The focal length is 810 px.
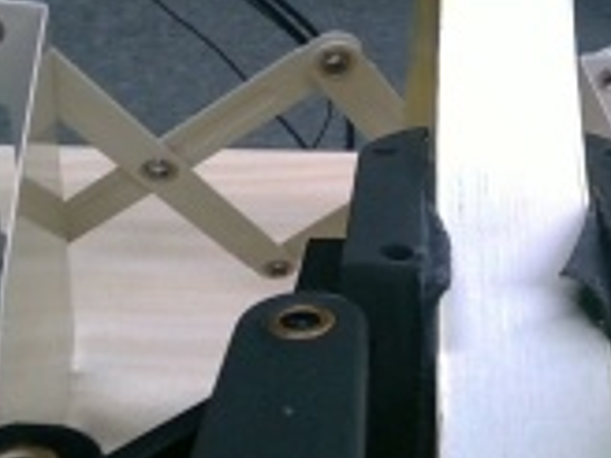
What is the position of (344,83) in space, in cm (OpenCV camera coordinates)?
(1.0, -3.5, 19.5)

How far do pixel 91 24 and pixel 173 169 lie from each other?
3.759 ft

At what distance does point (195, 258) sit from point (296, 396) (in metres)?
0.266

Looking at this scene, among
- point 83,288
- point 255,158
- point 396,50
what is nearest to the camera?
point 83,288

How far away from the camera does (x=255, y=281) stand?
1.071ft

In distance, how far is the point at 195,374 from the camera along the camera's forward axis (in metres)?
0.301

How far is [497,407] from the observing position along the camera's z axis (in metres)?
0.078

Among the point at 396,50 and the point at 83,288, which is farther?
the point at 396,50

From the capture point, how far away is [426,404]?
82 millimetres

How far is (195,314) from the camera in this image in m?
0.314

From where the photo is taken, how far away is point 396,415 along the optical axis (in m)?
0.082

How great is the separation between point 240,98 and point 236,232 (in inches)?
2.16

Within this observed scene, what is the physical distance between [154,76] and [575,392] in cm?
122.3

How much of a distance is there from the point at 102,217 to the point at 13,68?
0.065 metres

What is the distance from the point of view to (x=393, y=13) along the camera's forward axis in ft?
4.674

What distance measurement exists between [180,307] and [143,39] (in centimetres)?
104.8

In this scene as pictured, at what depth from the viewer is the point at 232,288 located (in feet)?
1.059

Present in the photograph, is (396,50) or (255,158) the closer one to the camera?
(255,158)

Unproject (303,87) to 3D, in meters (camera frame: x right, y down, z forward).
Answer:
(0.000, -0.035, 0.198)

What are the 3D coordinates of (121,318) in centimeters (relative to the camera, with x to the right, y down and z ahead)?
(-6.5, 3.1, 30.9)

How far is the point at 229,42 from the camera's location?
1.318 m

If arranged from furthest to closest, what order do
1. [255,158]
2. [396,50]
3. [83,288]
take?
[396,50] → [255,158] → [83,288]
